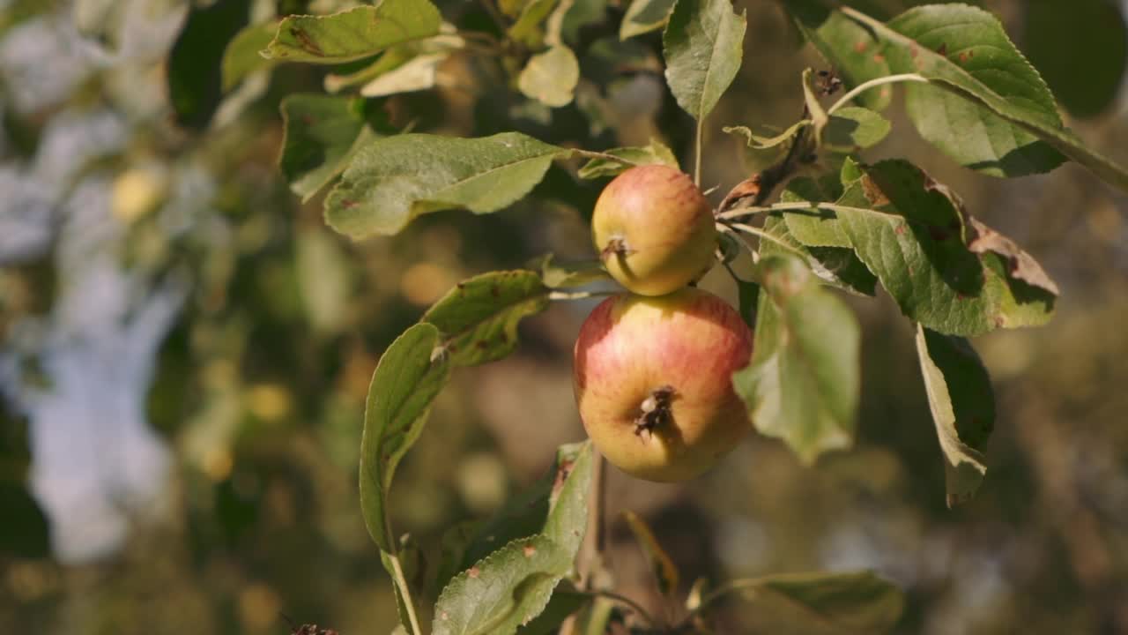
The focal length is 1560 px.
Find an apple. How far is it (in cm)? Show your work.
Location: (663, 382)
Edge pixels: (663, 296), (663, 479)
Apparent size = 479 - 296 = 183 px
True size ~ 5.7 cm
Depth = focal length * true size / apparent size = 1560 * 5.7 / 183 = 48.6 cm
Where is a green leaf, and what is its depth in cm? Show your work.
Location: (434, 177)
Edge pixels: (325, 205), (568, 151)
Apparent size = sqrt((568 - 325)**2 + (205 - 151)**2) = 249 px
True size ~ 7.7 cm
Depth = focal length * true size / apparent size = 1560 * 7.7 / 249 = 48.2 cm
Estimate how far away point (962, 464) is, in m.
0.466
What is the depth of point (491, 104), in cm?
60.5
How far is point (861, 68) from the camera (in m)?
0.559
